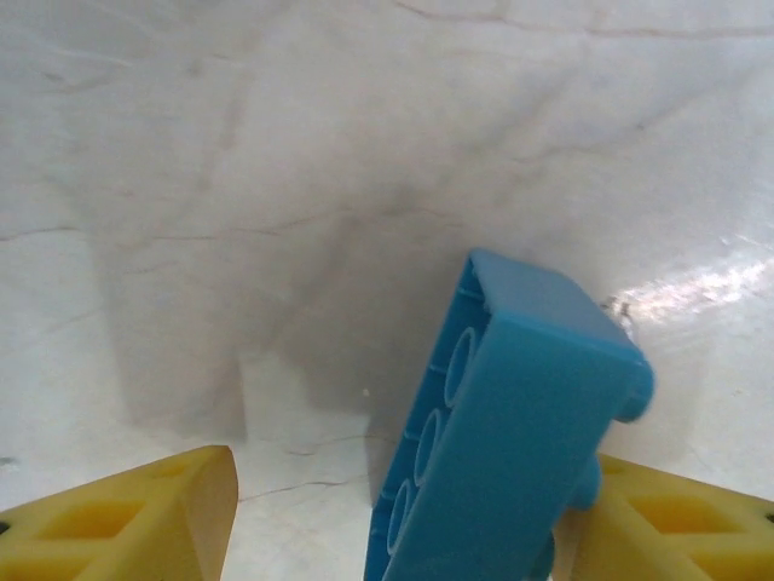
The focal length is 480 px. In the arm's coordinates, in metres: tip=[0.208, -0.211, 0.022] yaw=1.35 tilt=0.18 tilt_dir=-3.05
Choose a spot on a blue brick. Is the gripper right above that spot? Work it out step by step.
Blue brick: at (532, 413)
Going straight down, the gripper lands at: (384, 471)
Error right in the image ≈ 0.020 m
Error up in the image ≈ 0.029 m
Image right, in the arm's axes = (cos(yaw), sin(yaw)) = (cos(1.35), sin(1.35)) = (0.219, 0.976)
Image up, in the arm's axes = (-sin(yaw), cos(yaw)) = (-0.976, 0.219)
Move = error right * image right + error up * image up = 0.020 * (0.219, 0.976) + 0.029 * (-0.976, 0.219) = (-0.024, 0.026) m
New position = tip + move = (0.208, -0.211) + (-0.024, 0.026) = (0.184, -0.185) m
Length of the move = sqrt((-0.024)^2 + 0.026^2) = 0.035 m
Lined up (within 0.02 m)? 0.035 >= 0.02, so no
